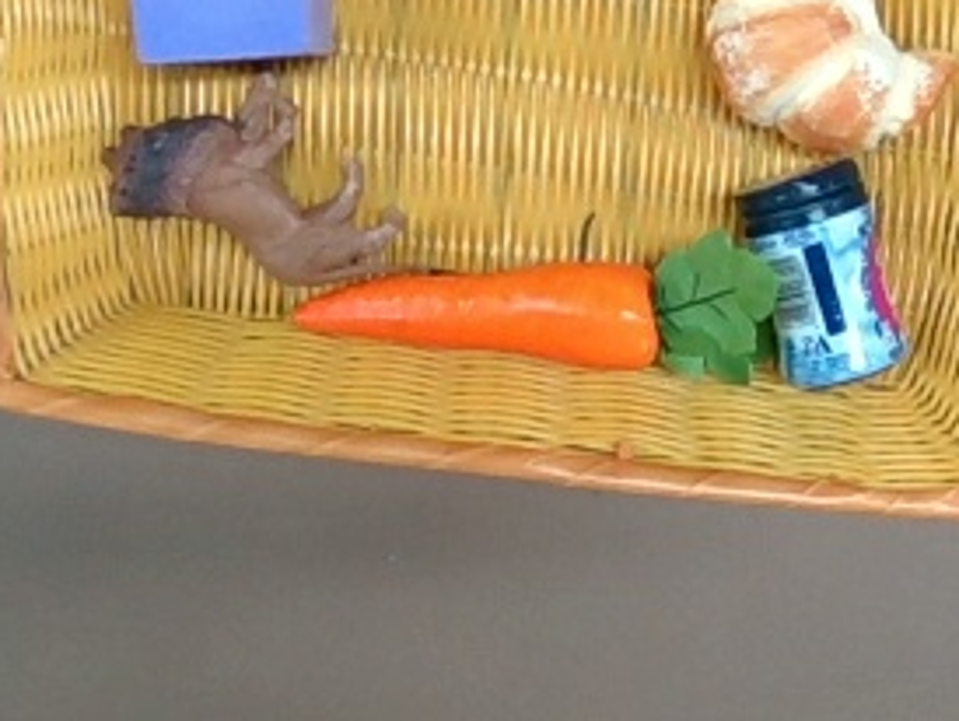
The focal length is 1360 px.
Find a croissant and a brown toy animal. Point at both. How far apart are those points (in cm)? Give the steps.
Croissant: pixel (820, 8), depth ≈ 47.3 cm
Brown toy animal: pixel (239, 187), depth ≈ 50.1 cm
Difference across the image ≈ 21.9 cm
Depth difference = 50.1 - 47.3 = 2.8 cm
Distance = √(difference across the image² + depth difference²) = √(21.9² + 2.8²) = 22.1 cm
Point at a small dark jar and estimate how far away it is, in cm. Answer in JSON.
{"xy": [820, 278], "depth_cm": 49.2}
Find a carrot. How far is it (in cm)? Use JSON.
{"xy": [484, 313], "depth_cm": 51.3}
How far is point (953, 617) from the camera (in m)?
0.564
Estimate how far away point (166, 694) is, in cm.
57.1
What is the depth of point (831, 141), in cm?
49.2
